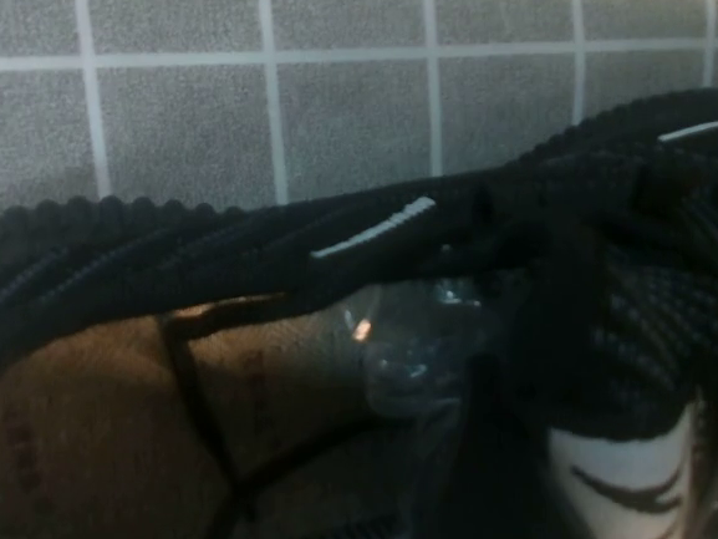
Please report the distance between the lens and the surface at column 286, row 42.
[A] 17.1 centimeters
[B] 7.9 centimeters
A
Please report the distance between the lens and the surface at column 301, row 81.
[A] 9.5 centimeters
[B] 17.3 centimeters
B
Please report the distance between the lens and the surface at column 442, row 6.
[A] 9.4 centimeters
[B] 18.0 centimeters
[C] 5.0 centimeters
B
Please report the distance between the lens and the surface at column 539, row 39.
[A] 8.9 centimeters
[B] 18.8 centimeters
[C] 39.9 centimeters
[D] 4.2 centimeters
B
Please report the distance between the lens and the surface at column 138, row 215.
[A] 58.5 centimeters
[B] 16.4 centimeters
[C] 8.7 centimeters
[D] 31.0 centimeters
B
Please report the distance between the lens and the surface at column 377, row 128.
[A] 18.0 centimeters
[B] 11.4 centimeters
A
